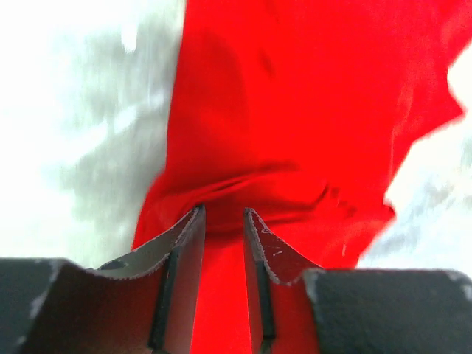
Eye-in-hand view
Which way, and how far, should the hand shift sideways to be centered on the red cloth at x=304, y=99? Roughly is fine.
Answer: Probably 5 cm right.
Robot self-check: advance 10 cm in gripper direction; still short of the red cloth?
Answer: Nope
